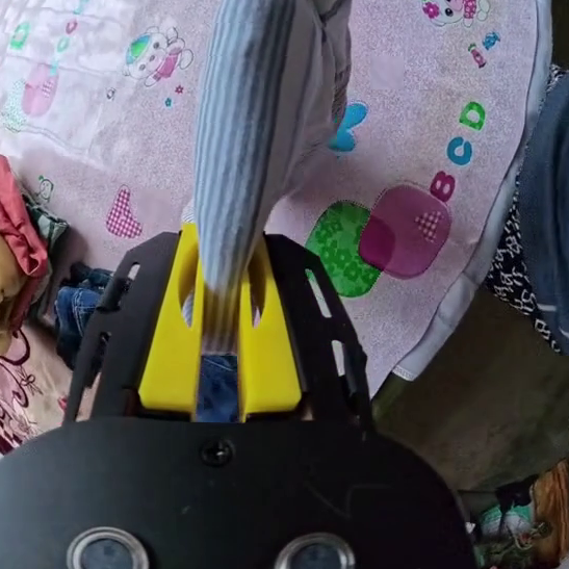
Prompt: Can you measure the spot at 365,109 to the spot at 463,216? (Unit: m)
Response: I'd say 0.231 metres.

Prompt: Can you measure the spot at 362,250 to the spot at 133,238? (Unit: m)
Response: I'd say 0.420 metres.

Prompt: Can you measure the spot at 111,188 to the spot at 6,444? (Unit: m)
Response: I'd say 1.541 metres.

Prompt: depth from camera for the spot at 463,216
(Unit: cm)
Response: The camera is 43.8 centimetres from the spot at 463,216.

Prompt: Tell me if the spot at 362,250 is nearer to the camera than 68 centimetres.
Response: yep

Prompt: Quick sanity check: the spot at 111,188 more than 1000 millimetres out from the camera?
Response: nope

